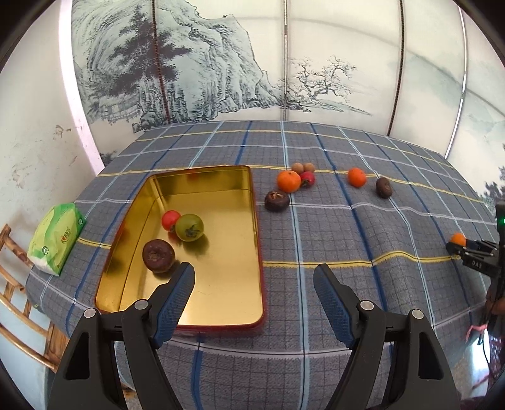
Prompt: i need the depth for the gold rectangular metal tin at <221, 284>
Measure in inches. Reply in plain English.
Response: The gold rectangular metal tin at <221, 284> is at a depth of 8.3 in.

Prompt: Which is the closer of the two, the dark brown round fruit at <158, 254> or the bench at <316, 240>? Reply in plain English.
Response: Between the dark brown round fruit at <158, 254> and the bench at <316, 240>, the one closer to the camera is the dark brown round fruit.

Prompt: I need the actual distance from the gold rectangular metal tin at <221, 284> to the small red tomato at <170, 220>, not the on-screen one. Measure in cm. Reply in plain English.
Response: The small red tomato at <170, 220> lies at a distance from the gold rectangular metal tin at <221, 284> of about 11.3 cm.

